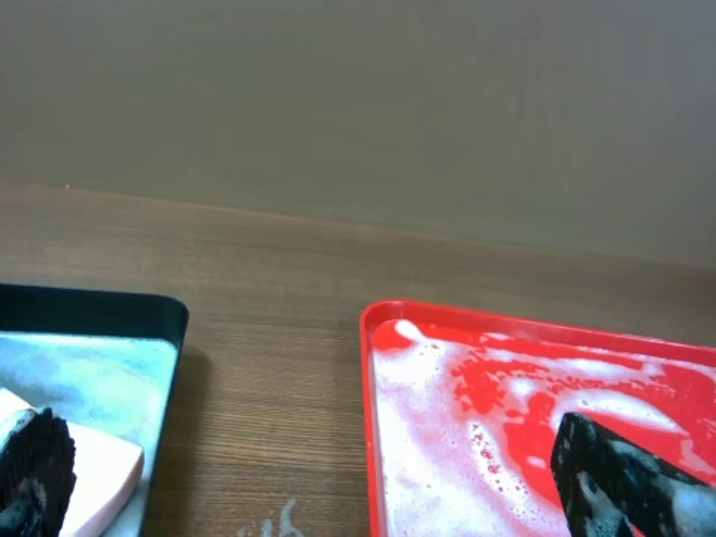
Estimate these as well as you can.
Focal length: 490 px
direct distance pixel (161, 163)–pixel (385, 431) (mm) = 421
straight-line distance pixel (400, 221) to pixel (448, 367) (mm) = 279
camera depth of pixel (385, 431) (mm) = 325
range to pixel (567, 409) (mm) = 385
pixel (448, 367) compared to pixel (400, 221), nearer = pixel (448, 367)
